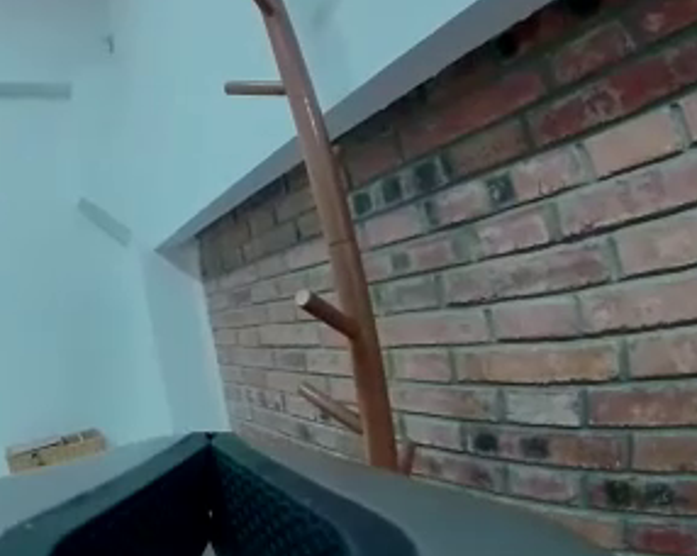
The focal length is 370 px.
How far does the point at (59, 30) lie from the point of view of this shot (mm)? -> I'd say 983 millimetres.
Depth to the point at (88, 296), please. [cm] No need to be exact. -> Looks like 97 centimetres.
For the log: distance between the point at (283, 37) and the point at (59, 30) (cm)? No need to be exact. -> It's about 139 centimetres.
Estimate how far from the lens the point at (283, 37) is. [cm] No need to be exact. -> Maybe 39 centimetres.
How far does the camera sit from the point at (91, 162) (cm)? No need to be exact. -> The depth is 102 centimetres.
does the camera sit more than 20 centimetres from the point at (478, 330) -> yes
